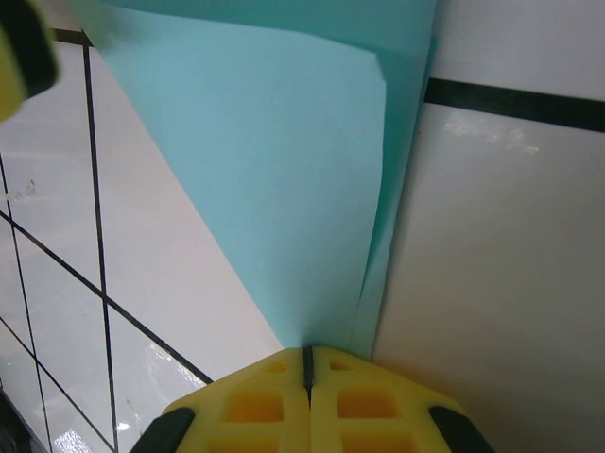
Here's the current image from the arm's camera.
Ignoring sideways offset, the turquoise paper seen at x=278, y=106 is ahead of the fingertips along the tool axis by 1.5 centimetres.
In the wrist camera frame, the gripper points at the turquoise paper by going up.
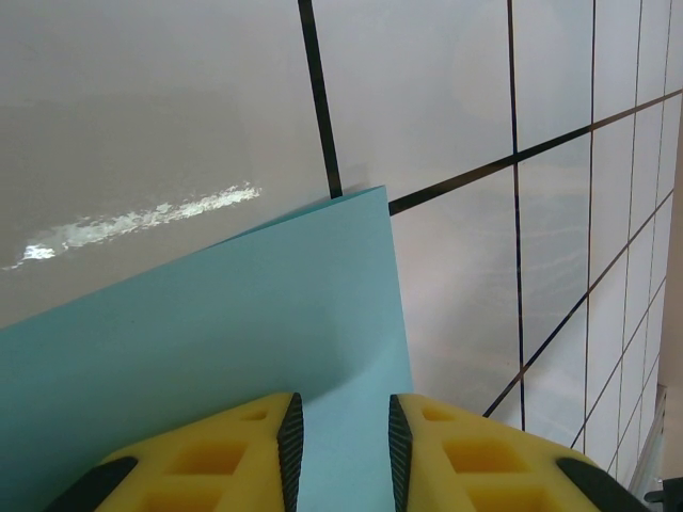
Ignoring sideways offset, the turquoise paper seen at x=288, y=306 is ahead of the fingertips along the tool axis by 1.1 centimetres.
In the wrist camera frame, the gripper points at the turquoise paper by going up.
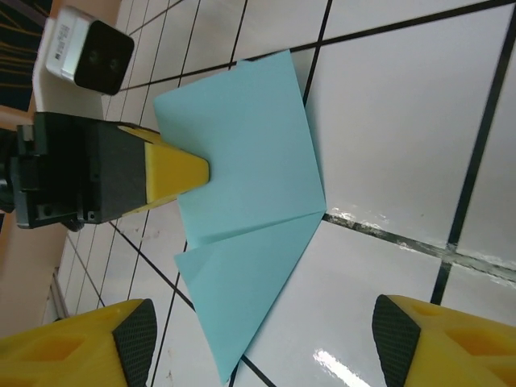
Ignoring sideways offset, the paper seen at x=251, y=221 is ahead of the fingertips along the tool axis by 9.7 centimetres.
